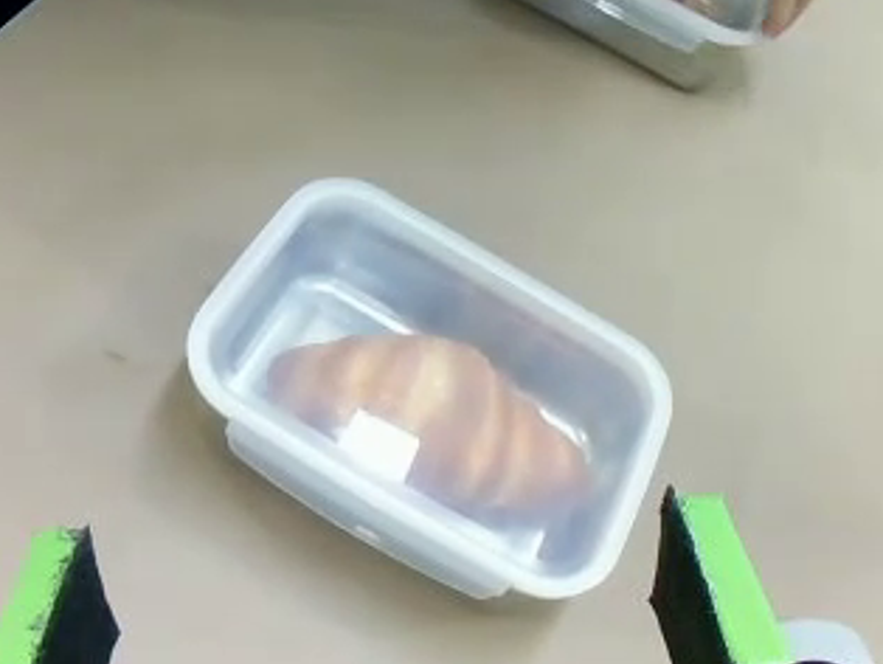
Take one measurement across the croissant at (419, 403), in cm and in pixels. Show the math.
Physical size ≈ 13.6 cm
Edge pixels: (319, 343), (577, 498)
Apparent size = sqrt((577 - 319)^2 + (498 - 343)^2) = 301 px
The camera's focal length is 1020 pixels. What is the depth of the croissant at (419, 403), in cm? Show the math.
Distance = focal length * physical size / apparent size = 1020 * 13.6 / 301 = 46.1 cm
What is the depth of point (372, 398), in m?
0.426
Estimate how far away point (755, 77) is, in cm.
69.6
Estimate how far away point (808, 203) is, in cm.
63.0
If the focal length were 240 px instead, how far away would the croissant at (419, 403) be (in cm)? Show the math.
Distance = focal length * physical size / apparent size = 240 * 13.6 / 301 = 10.8 cm
